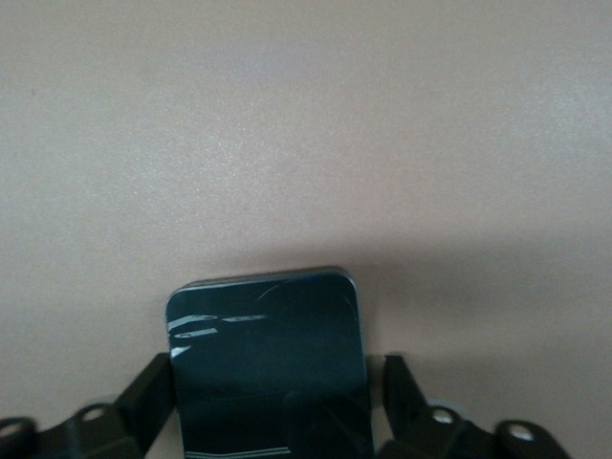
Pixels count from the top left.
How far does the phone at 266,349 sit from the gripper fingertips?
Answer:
about 0.033 metres
